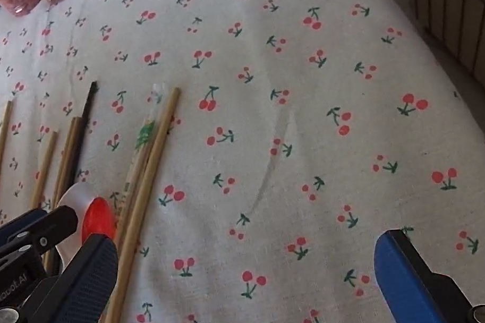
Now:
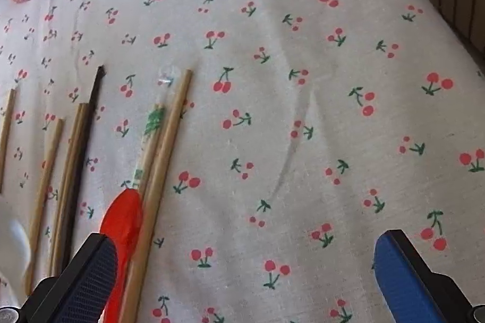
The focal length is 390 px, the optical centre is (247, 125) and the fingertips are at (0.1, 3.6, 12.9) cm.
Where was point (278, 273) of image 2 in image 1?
[254, 284]
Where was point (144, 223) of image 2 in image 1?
[130, 233]
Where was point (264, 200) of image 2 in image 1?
[244, 213]
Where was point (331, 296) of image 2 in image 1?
[304, 306]
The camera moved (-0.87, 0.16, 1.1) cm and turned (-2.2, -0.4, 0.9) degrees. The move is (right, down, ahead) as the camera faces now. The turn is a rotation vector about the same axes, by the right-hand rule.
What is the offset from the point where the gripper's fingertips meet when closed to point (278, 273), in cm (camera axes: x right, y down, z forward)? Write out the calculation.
Same point in image 1: (254, 284)
Lens distortion: small
Without the rotation = (254, 284) rotated by (2.2, 0.4, -0.9) degrees = (259, 267)
Disparity in x = 259 - 278 = -19 px
Pixels from centre = 259 - 247 = 12 px
Depth = (focal length × move right - pixels from centre × move ahead) / disparity = (390 × (-0.87) - 12 × 1.1) / (-19) = (-339.3 - 13.2) / (-19) = -352.5 / (-19) = 18.6 cm
Right of the camera ≈ 1.5 cm
Down from the camera ≈ 7.5 cm
From the fingertips = (right, down, depth) - fingertips = (1.5, 7.5, 18.6) - (0.1, 3.6, 12.9) = (1.4, 3.9, 5.7) cm
Is that point where the fingertips would close? no
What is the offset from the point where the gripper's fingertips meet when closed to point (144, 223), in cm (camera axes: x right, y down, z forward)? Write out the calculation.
Same point in image 1: (130, 233)
Lens distortion: small
Without the rotation = (130, 233) rotated by (2.2, 0.4, -0.9) degrees = (136, 219)
Disparity in x = 136 - 144 = -8 px, too small to triangulate
Depth by eye ≈ 22.0 cm
Right of the camera ≈ -6.1 cm
Down from the camera ≈ 5.8 cm
From the fingertips = (right, down, depth) - fingertips = (-6.1, 5.8, 22.0) - (0.1, 3.6, 12.9) = (-6.2, 2.2, 9.1) cm
Is that point where the fingertips would close? no
